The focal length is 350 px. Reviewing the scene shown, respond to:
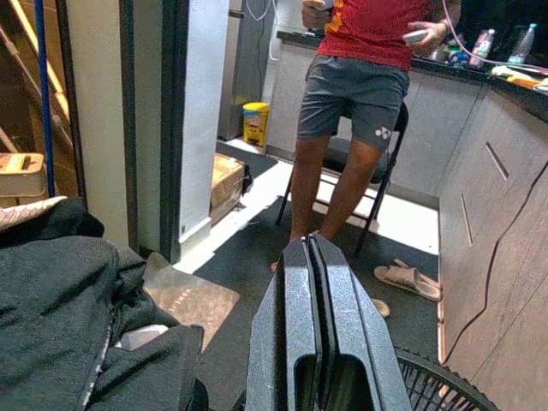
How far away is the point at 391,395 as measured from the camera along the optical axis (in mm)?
64

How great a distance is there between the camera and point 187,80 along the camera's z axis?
96.3 cm

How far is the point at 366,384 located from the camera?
65 millimetres

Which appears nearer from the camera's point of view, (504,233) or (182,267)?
(504,233)

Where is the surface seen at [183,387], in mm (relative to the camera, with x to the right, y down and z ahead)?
(-85, 170, 313)

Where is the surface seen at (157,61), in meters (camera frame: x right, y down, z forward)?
(-0.315, -0.370, 0.911)

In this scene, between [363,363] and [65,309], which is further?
[65,309]

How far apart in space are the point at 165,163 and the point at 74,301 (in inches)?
30.49

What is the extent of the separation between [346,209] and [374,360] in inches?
44.25

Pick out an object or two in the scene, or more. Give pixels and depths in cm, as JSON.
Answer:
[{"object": "person", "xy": [360, 95], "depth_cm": 108.8}]

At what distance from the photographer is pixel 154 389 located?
293mm

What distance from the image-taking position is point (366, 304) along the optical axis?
0.08 meters

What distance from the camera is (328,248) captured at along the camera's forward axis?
94 mm

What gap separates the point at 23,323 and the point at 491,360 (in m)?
0.81

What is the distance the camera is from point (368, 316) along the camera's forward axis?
3.09 inches

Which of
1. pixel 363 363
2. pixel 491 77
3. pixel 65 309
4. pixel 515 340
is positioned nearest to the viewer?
pixel 363 363

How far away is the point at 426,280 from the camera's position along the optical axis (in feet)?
4.16

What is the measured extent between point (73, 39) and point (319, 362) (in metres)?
1.06
